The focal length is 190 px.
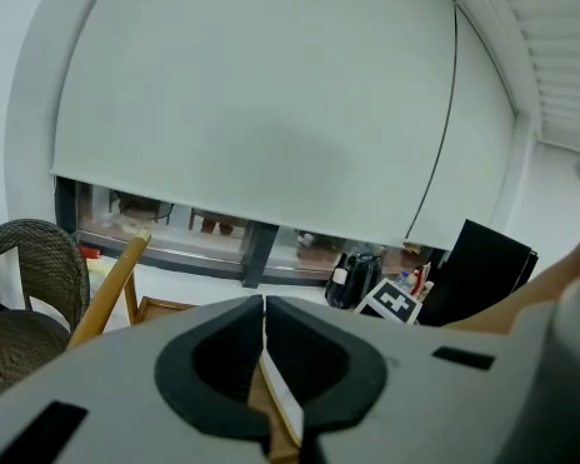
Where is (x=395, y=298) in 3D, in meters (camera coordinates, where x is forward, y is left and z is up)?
(0.233, -0.137, -0.088)

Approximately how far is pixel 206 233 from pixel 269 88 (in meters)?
0.883

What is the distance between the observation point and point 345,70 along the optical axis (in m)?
0.568

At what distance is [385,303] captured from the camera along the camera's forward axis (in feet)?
0.724

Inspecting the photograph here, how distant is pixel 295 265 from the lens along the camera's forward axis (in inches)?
45.47

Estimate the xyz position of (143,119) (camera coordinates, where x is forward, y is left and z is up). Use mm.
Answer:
(423, 463, 349)

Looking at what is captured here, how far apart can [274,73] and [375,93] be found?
447 millimetres

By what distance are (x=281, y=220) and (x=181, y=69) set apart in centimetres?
65.0

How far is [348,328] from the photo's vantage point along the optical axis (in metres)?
0.077

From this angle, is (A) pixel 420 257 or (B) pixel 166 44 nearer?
(B) pixel 166 44

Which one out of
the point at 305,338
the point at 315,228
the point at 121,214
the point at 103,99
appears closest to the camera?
the point at 305,338

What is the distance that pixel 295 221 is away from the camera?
769mm

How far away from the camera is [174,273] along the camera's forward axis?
77.6cm

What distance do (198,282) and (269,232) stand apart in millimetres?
404

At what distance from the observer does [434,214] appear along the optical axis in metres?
1.122

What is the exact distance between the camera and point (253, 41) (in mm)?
427

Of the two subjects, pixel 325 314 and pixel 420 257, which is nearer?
pixel 325 314

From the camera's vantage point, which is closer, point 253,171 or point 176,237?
point 253,171

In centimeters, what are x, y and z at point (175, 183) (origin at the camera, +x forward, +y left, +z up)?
(55.0, 38.5, 15.8)

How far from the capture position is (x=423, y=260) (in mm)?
1693

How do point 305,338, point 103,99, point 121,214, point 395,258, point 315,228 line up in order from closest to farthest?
1. point 305,338
2. point 103,99
3. point 315,228
4. point 121,214
5. point 395,258

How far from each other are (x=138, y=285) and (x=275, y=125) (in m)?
0.829

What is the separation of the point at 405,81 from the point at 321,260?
1.144m
